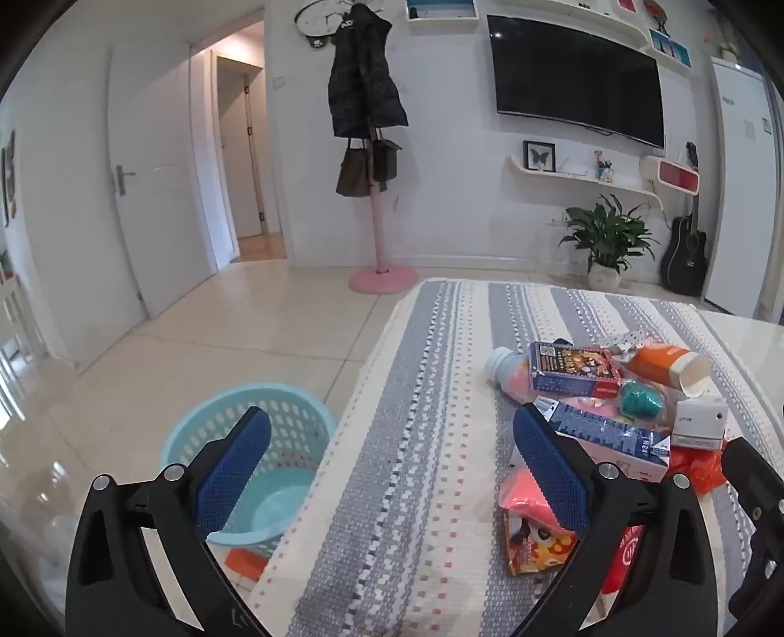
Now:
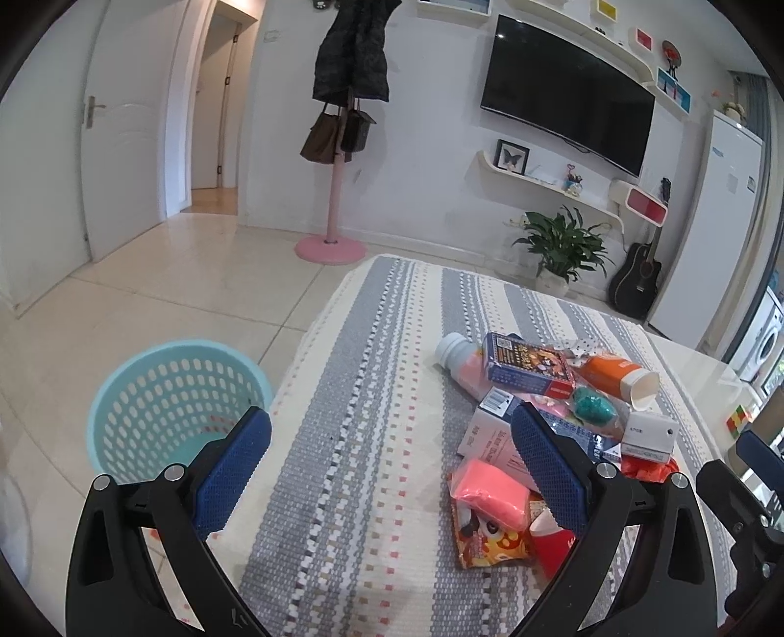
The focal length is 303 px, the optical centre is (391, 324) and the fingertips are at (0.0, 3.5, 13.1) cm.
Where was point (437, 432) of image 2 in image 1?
[490, 446]
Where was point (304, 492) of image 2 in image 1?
[363, 511]
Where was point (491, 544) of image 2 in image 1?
[541, 550]
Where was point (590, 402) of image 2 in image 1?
[636, 397]
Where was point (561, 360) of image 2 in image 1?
[607, 358]
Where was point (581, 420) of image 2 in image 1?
[630, 417]
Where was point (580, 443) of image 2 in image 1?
[624, 441]
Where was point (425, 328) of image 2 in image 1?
[475, 346]
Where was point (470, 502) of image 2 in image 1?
[520, 510]
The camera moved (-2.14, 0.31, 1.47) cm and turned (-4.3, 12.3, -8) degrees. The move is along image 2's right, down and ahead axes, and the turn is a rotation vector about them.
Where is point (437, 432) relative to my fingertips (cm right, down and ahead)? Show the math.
Same point in image 1: (490, 446)
Lens distortion: too large to triangulate
Estimated depth ≈ 26.1 cm
Right of the camera ≈ 4.1 cm
Down from the camera ≈ 9.8 cm
Offset = (right, down, depth) − fingertips = (4.1, 9.8, 26.1) − (0.0, 3.5, 13.1) = (4.1, 6.3, 13.0) cm
Is that point where the fingertips would close? no
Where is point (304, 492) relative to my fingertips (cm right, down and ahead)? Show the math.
Same point in image 1: (363, 511)
Lens distortion: too large to triangulate
Estimated depth ≈ 19.1 cm
Right of the camera ≈ -6.4 cm
Down from the camera ≈ 12.3 cm
Offset = (right, down, depth) − fingertips = (-6.4, 12.3, 19.1) − (0.0, 3.5, 13.1) = (-6.4, 8.8, 6.0) cm
Is that point where the fingertips would close? no
